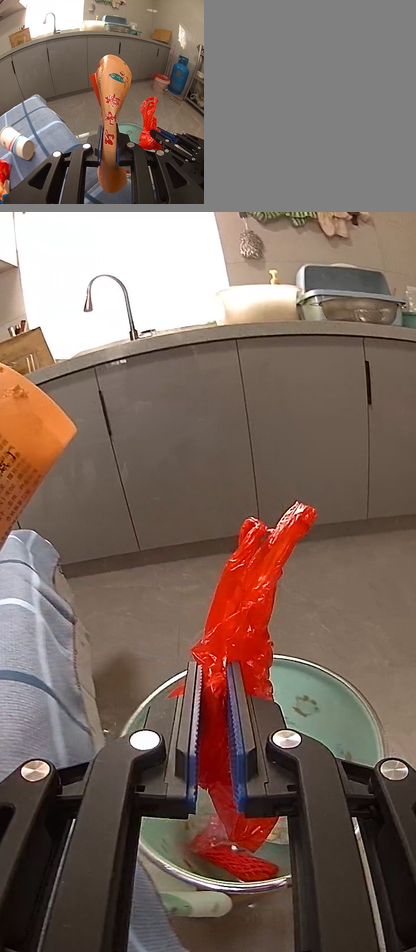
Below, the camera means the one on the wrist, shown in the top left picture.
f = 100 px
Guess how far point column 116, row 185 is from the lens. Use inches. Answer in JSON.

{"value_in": 2.9}

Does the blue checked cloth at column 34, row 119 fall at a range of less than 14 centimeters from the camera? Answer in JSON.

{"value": false}

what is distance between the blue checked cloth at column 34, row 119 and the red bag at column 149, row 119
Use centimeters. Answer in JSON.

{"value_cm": 32.8}

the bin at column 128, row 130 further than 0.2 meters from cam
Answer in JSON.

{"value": true}

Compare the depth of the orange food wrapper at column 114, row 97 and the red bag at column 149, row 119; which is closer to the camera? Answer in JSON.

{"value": "orange food wrapper"}

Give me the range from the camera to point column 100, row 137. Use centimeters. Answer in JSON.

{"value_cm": 8.9}

